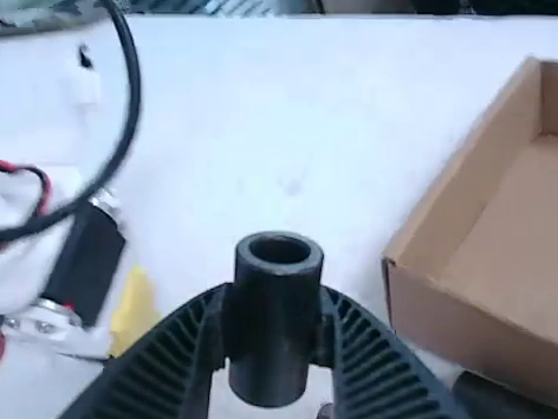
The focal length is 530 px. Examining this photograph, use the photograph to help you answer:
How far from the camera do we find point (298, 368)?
124 millimetres

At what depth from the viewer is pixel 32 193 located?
170 mm

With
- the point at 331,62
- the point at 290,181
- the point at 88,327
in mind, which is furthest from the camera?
the point at 331,62

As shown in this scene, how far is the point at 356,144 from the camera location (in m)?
0.340

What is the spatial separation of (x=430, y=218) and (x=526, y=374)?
68 millimetres

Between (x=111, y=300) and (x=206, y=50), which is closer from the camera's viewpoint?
(x=111, y=300)

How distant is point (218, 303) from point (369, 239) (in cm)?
16.5

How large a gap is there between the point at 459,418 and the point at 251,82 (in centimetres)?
38.7

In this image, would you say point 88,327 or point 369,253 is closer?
point 88,327

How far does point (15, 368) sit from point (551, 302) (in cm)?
25.5

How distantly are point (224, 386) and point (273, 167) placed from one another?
0.156 metres

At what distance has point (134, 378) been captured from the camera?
97mm

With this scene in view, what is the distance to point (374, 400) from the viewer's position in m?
0.091

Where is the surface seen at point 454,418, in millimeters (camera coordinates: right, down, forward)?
(29, 34, 85)

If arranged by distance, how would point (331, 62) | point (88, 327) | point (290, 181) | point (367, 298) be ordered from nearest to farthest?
point (88, 327) < point (367, 298) < point (290, 181) < point (331, 62)

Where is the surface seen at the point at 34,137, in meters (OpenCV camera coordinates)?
(-0.207, -0.060, 0.464)

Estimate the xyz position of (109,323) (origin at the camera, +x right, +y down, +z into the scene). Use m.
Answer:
(-0.060, 0.040, 0.189)

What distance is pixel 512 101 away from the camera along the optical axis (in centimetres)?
25.5

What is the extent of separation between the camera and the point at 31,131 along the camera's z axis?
0.478 meters

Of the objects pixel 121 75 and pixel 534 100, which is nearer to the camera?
pixel 534 100

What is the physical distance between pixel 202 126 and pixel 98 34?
0.299 m

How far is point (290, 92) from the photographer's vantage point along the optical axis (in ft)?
1.354

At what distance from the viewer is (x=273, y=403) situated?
0.417 ft
